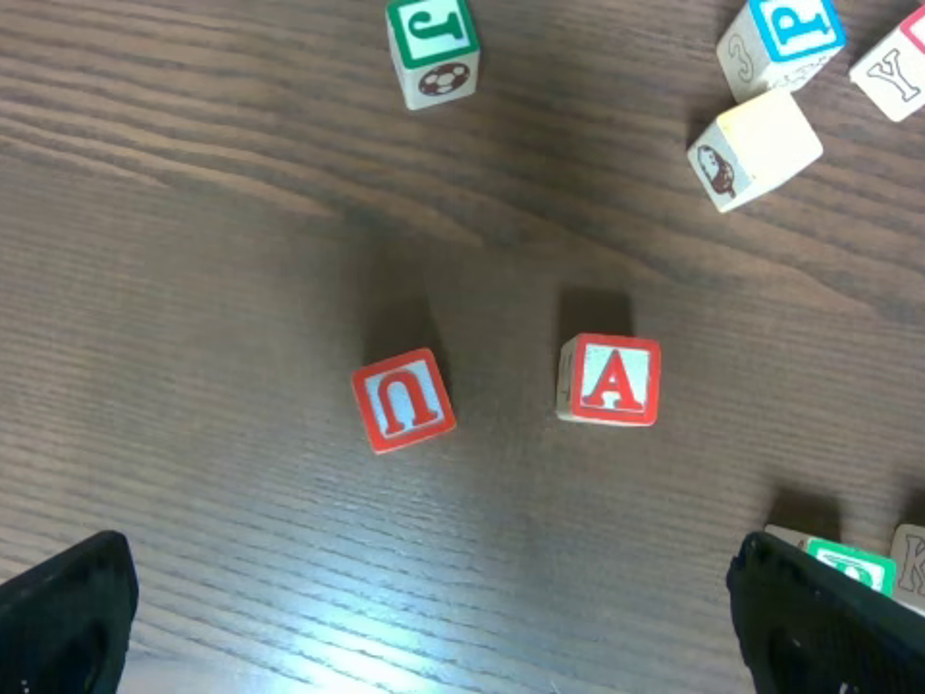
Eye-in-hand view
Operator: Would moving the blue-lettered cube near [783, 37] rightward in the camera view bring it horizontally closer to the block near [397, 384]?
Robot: No.
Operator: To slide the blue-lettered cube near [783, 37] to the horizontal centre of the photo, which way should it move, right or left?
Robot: Left.
